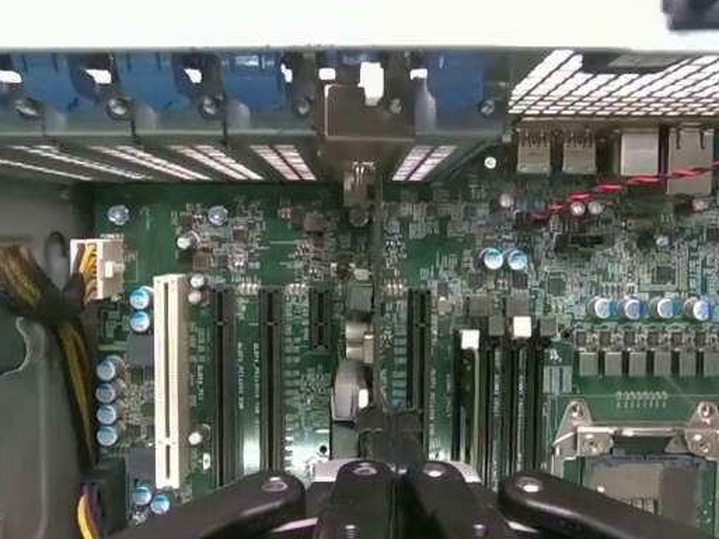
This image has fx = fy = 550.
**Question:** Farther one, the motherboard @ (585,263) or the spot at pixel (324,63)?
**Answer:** motherboard @ (585,263)

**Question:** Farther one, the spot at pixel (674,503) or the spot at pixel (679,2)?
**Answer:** spot at pixel (674,503)

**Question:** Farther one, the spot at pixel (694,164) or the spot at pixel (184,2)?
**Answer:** spot at pixel (694,164)

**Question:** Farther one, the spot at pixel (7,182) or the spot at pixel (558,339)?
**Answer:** spot at pixel (558,339)

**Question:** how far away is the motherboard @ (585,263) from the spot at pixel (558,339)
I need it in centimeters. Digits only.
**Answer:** 3.4

